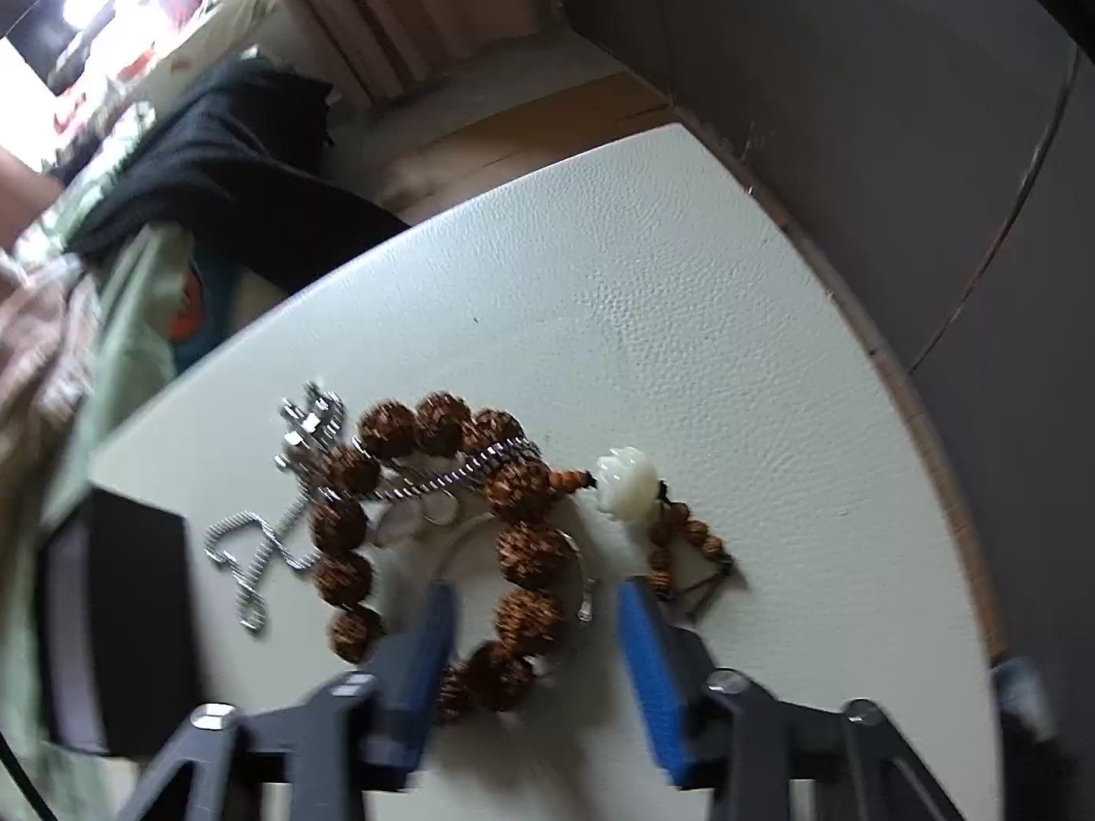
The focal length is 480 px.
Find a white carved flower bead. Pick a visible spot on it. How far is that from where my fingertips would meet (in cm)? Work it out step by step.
Where the fingertips would meet: pixel (536, 604), depth ≈ 12.9 cm
White carved flower bead: pixel (627, 482), depth ≈ 11.5 cm
Forward = object depth - fingertip depth = 11.5 - 12.9 = -1.4 cm
Right of the fingertips ≈ 2.2 cm
Down from the fingertips ≈ -3.4 cm
Straight-line distance = √(forward² + right² + down²) = √((-1.4)² + 2.2² + (-3.4)²) = 4.3 cm
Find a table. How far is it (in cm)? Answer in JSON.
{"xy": [682, 311], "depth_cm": 13.9}
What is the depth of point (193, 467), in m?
0.19
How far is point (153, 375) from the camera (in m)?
0.34
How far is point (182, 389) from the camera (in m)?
0.22
